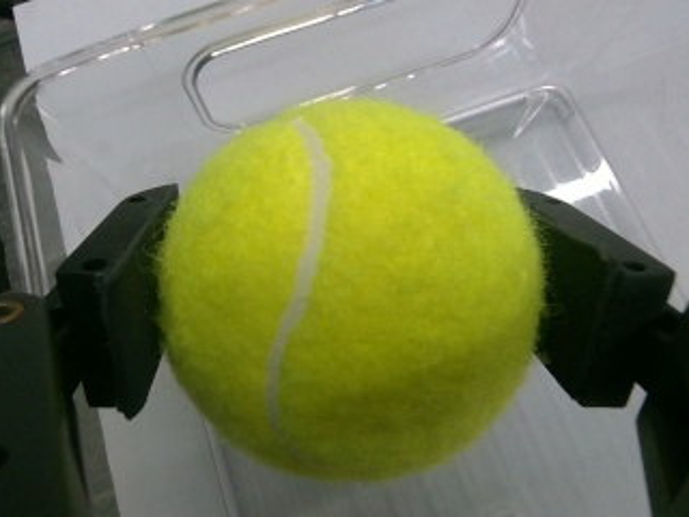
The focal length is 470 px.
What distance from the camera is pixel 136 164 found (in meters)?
0.156

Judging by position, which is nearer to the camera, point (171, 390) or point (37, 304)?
point (37, 304)

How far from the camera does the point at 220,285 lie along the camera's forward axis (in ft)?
0.241

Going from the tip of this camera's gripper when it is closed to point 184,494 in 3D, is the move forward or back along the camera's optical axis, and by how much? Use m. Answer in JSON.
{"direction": "forward", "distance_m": 0.022}

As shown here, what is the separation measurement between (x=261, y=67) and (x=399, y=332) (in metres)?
0.135

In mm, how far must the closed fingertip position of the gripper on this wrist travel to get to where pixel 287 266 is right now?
39

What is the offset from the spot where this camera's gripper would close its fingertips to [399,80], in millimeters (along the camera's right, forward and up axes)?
(23, 57, 57)

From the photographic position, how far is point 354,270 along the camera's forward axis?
69 millimetres

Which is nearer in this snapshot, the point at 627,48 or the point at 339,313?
the point at 339,313

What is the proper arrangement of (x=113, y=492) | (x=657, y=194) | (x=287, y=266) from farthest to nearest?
1. (x=657, y=194)
2. (x=113, y=492)
3. (x=287, y=266)

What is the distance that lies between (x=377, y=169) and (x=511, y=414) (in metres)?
0.097

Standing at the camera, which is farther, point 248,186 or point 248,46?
point 248,46

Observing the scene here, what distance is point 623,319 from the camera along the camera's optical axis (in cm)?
8.1

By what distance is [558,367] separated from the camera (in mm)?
92

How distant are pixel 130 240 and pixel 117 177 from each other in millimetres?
87

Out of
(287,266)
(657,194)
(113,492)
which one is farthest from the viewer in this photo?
(657,194)

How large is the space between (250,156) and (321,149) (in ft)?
0.040

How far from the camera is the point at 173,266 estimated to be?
0.263 ft

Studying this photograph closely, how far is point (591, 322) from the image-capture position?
0.083 metres

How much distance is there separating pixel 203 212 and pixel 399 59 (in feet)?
0.385

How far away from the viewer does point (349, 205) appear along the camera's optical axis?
2.74 inches

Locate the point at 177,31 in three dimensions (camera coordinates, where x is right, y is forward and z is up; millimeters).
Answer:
(-65, 175, 88)

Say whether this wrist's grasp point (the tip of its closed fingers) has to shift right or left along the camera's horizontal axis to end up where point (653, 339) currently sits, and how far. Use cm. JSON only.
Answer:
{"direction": "right", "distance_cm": 5.4}

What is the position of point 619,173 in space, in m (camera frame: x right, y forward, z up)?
(0.088, 0.157, 0.027)

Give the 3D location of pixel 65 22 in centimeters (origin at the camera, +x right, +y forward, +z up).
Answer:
(-11.6, 18.4, 9.8)

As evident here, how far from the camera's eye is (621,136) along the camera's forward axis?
0.161 metres

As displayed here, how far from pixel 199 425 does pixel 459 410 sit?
0.088m
